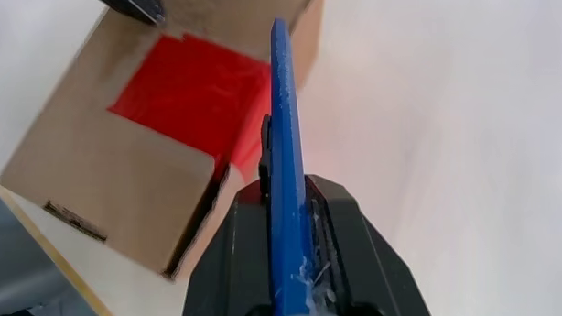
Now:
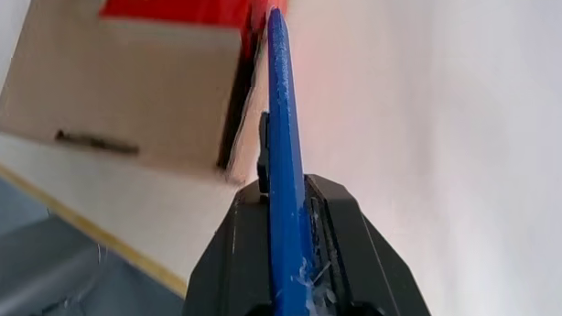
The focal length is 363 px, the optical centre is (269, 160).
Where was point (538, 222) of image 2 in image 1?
out of view
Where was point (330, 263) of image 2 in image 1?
on the gripper
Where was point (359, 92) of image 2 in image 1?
hidden
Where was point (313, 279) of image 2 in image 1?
on the gripper
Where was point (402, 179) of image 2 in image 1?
out of view
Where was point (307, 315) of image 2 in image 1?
on the gripper
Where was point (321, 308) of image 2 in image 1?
on the gripper
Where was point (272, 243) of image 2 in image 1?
on the gripper
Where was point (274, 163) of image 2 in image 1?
on the gripper
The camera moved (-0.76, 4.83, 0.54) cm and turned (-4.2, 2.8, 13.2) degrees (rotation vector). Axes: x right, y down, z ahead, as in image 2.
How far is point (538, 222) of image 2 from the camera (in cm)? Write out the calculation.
In image 1: out of view, so can't triangulate
Depth by eye ≈ 16.5 cm
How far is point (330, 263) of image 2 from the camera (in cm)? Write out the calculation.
In image 1: it moves with the camera, so can't triangulate
Depth by eye ≈ 6.2 cm
